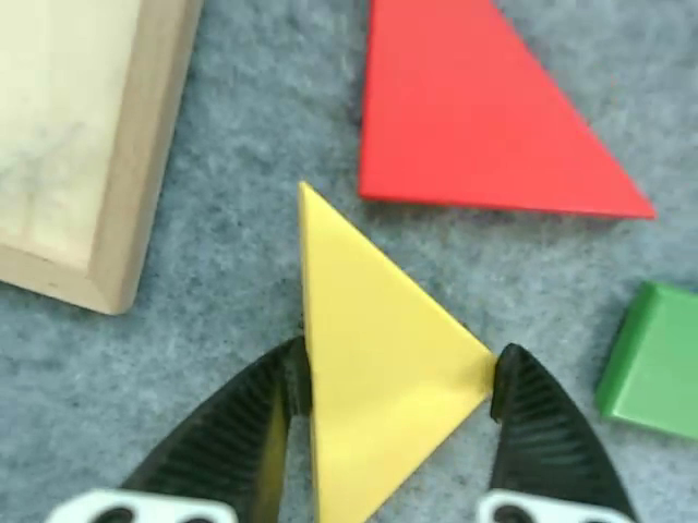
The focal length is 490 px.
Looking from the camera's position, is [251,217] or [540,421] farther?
[251,217]

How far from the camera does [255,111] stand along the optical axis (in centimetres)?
11.9

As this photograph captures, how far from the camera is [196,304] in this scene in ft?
0.42

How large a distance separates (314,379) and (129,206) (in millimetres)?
59

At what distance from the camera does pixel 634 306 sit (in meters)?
0.12

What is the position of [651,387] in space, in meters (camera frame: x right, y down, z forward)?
(0.069, 0.030, 0.119)

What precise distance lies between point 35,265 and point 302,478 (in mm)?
88

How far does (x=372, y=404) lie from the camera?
112mm

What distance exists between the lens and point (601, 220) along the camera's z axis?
12.0cm

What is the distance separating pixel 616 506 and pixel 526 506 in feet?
0.05

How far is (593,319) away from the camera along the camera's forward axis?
0.410 feet

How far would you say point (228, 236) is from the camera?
125mm

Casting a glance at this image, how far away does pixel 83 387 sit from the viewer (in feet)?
0.44

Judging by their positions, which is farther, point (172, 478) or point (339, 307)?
point (339, 307)

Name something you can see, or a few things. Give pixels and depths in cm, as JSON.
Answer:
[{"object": "yellow triangle", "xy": [360, 316], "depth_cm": 10.8}]

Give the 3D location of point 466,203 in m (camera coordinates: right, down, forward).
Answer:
(0.024, -0.013, 0.111)

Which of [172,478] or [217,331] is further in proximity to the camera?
[217,331]
